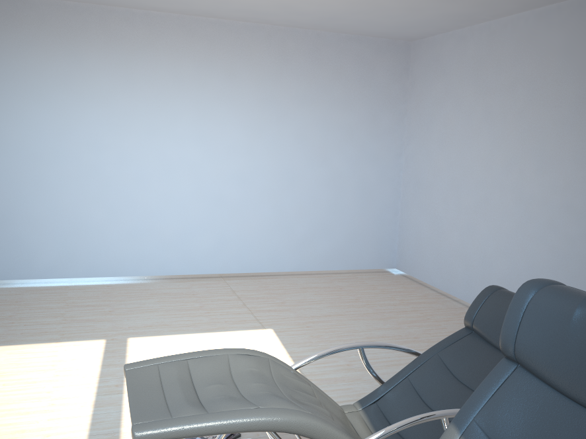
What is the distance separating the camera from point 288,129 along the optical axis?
6939 mm

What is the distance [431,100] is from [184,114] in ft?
9.37

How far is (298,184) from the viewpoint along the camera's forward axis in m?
7.08

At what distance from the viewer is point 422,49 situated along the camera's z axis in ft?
23.1

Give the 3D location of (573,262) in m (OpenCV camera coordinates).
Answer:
(2.32, 0.35, 4.81)

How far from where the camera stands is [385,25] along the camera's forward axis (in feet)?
20.8

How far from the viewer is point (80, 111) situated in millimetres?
6192

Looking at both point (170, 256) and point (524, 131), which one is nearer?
point (524, 131)

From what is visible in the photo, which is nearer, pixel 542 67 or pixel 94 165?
pixel 542 67

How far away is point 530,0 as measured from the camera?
16.2 ft

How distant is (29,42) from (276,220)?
3239 mm

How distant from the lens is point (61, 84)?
6.09m

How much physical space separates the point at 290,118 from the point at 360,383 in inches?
145

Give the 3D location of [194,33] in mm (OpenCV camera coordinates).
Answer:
(-1077, -2044, 6438)

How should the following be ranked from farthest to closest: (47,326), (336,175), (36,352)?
(336,175) > (47,326) > (36,352)

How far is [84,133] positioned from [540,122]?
453 cm

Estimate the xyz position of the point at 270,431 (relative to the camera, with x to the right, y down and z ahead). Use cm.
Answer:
(-8, 75, 208)

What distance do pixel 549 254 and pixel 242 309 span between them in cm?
286

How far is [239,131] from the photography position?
22.2 ft

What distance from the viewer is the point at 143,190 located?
6.52 m

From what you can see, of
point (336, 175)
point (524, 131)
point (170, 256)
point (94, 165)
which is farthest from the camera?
point (336, 175)

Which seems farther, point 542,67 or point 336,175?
point 336,175

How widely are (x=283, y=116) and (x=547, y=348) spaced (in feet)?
17.7
